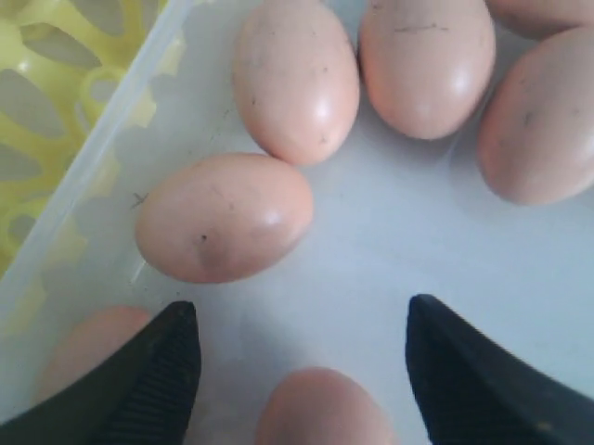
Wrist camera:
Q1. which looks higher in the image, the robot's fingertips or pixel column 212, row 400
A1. The robot's fingertips

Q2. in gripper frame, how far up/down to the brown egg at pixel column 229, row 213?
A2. 2.4 cm up

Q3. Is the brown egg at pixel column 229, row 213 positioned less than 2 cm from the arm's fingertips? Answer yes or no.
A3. No

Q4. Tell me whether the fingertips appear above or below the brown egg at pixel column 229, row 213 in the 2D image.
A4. Below

